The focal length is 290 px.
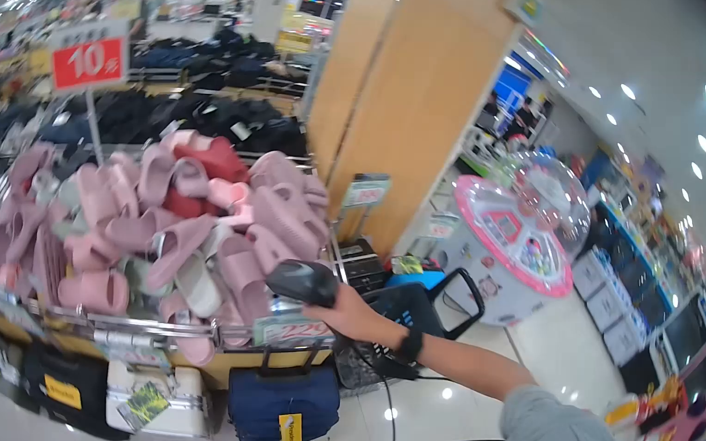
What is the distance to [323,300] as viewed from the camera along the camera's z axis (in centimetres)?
39.2

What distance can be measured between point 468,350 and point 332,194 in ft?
3.093

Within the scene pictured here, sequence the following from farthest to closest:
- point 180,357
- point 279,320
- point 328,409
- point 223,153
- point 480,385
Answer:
point 223,153 → point 328,409 → point 180,357 → point 279,320 → point 480,385

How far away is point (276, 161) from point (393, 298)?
32.56 inches

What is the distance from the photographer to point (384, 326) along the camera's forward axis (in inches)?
14.72

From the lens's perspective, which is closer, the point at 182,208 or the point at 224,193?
the point at 182,208

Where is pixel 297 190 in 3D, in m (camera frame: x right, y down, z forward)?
(-0.173, -0.094, 0.870)

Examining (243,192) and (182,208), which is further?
(243,192)

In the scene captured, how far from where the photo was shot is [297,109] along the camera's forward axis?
1652 mm

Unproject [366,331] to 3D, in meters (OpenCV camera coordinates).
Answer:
(0.020, 0.152, 0.369)

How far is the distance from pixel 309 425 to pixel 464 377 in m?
0.764

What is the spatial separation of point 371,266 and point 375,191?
15.14 inches

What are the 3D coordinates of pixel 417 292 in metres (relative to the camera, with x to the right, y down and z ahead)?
(0.281, 0.311, 1.192)

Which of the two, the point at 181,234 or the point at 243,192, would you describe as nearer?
the point at 181,234

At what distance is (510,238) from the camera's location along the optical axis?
167.0cm

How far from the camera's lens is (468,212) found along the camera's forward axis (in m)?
1.758

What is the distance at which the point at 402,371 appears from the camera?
391mm

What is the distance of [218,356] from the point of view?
31.15 inches

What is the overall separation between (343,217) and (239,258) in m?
0.646

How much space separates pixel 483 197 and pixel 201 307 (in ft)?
6.716

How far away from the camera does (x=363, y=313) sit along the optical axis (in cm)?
38.6

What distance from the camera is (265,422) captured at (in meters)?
0.716

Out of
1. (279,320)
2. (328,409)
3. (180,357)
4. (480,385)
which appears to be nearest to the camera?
(480,385)
